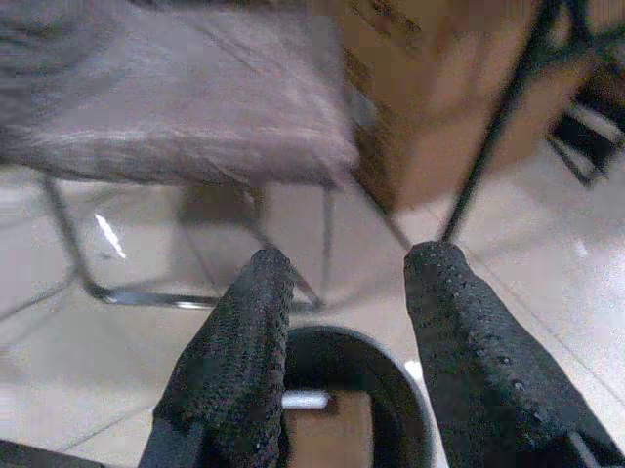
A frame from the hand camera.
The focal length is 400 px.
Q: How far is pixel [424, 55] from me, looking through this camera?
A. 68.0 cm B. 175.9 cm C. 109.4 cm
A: A. 68.0 cm
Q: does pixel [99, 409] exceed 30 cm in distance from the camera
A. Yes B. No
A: A. Yes
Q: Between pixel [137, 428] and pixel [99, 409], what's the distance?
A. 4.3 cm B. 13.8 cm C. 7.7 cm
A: C. 7.7 cm
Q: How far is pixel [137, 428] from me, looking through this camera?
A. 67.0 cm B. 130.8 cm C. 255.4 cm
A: A. 67.0 cm
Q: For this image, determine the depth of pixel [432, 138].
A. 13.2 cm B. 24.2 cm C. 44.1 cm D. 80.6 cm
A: D. 80.6 cm
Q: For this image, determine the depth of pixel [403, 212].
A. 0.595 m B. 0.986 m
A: B. 0.986 m
